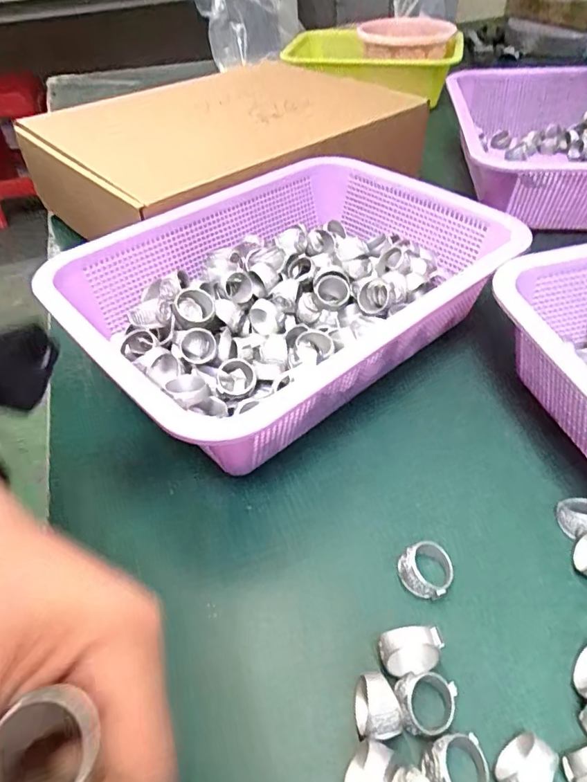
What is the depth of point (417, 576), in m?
0.263
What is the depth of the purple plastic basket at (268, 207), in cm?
39.2
